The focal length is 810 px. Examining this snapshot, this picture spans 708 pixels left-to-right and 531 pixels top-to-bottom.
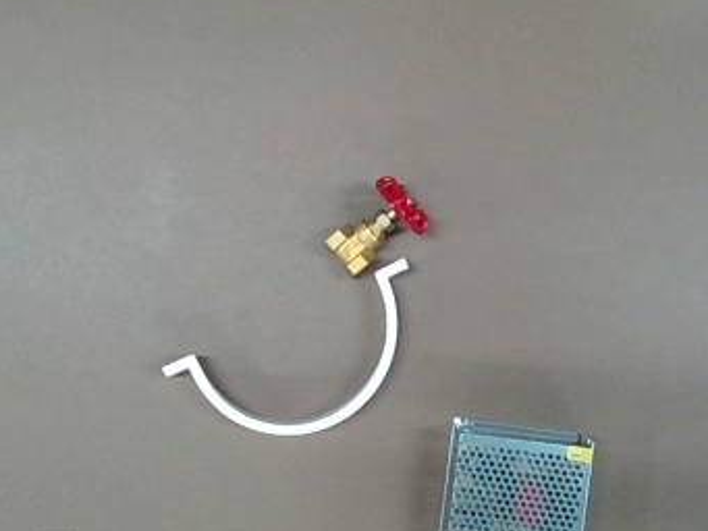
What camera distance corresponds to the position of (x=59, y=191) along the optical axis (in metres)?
0.623

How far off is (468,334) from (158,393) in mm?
242

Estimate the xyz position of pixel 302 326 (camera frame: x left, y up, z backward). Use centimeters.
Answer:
(4.0, -4.7, -62.0)

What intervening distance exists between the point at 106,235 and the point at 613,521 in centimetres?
45.0

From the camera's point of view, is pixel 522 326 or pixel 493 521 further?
pixel 522 326

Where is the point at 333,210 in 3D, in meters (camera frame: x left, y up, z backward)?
(0.016, 0.042, -0.624)

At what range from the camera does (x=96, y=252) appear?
2.038ft

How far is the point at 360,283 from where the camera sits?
62.2 centimetres

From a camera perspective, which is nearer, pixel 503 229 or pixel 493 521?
pixel 493 521

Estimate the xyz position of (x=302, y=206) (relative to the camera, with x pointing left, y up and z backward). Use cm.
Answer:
(4.0, 4.5, -62.4)

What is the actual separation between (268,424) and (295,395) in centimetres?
3.4

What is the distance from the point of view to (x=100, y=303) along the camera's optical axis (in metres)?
0.619

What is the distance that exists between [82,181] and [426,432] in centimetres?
32.8

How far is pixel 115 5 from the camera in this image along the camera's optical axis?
630 millimetres

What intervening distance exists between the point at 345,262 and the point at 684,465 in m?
0.308

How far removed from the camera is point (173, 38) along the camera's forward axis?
0.629 metres

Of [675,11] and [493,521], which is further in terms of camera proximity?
[675,11]

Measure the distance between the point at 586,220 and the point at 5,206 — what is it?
0.450 meters

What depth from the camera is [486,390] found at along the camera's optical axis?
619 millimetres

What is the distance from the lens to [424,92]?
62.9 cm

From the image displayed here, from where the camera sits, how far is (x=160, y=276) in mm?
621
